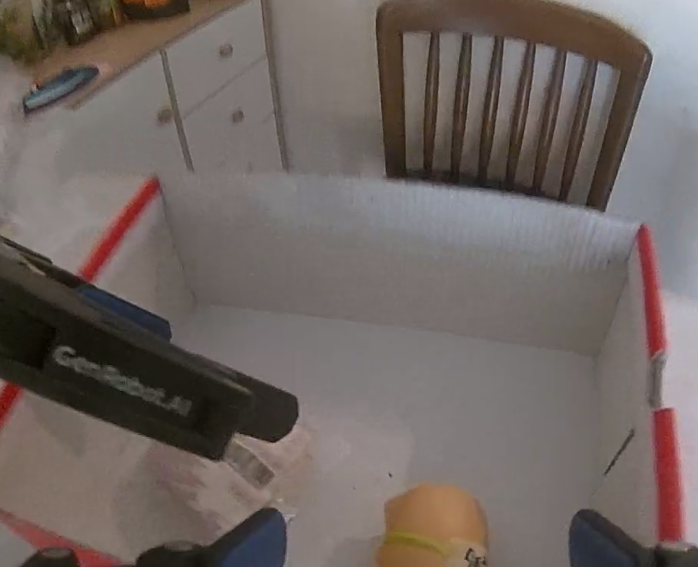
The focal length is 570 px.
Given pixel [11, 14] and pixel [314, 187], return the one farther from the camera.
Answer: The more distant is pixel [11, 14].
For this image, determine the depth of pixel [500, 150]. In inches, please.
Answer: About 41.0 inches from the camera.
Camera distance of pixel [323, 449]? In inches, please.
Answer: Estimated at 12.2 inches.
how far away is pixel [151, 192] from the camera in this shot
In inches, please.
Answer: Close to 12.9 inches.
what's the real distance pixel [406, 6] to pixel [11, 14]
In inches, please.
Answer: Straight line: 25.9 inches.
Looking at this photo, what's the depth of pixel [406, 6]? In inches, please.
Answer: It's roughly 34.8 inches from the lens.
